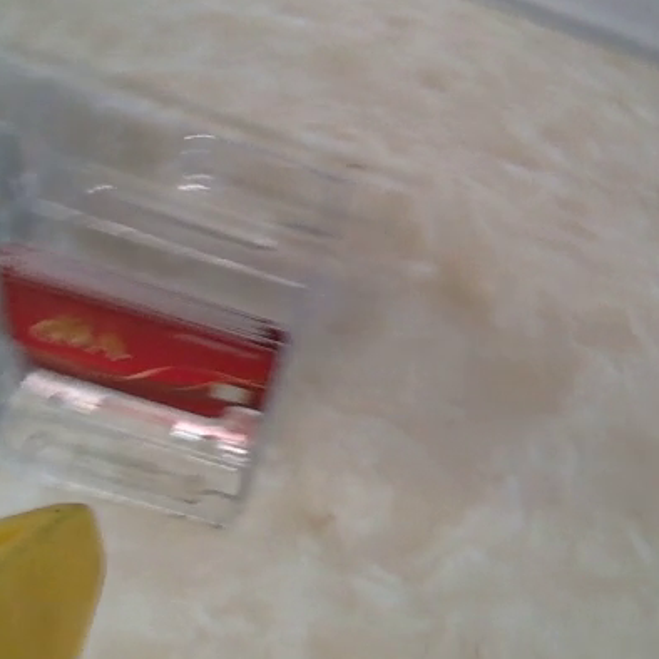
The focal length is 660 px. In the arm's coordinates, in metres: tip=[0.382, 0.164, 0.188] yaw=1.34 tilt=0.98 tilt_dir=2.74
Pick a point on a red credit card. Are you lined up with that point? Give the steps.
Red credit card: pixel (134, 340)
Where the gripper would land if lowered straight down: (269, 607)
Error right in the image ≈ -0.055 m
Error up in the image ≈ 0.074 m
Image right, in the arm's axes = (cos(yaw), sin(yaw)) = (cos(1.34), sin(1.34)) = (0.229, 0.973)
Image up, in the arm's axes = (-sin(yaw), cos(yaw)) = (-0.973, 0.229)
Move = error right × image right + error up × image up = -0.055 × (0.229, 0.973) + 0.074 × (-0.973, 0.229) = (-0.085, -0.037) m
New position = tip + move = (0.382, 0.164) + (-0.085, -0.037) = (0.297, 0.127) m
Length of the move = √((-0.085)² + (-0.037)²) = 0.093 m
Lined up (within 0.02 m)? 0.093 ≥ 0.02, so no
